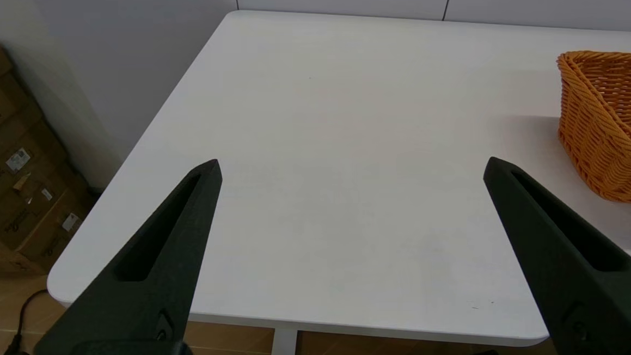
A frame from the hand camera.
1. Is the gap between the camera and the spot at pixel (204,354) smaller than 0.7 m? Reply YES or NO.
NO
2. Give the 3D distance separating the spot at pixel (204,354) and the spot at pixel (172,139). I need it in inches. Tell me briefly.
The spot at pixel (204,354) and the spot at pixel (172,139) are 29.2 in apart.
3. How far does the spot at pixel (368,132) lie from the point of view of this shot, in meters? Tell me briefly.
Looking through the camera, the spot at pixel (368,132) is about 0.427 m away.
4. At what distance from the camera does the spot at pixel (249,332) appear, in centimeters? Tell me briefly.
The spot at pixel (249,332) appears at a camera distance of 97.6 cm.
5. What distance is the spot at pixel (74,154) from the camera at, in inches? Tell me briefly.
The depth of the spot at pixel (74,154) is 43.9 in.
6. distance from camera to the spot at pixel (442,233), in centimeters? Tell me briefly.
The distance between the lens and the spot at pixel (442,233) is 32.4 cm.
